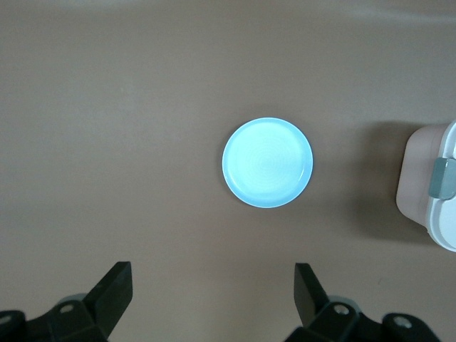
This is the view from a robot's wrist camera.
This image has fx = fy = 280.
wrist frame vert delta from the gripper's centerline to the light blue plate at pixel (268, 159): Up: 5.5 cm
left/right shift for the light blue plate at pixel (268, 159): Right: 8.9 cm
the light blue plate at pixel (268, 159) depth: 58.0 cm
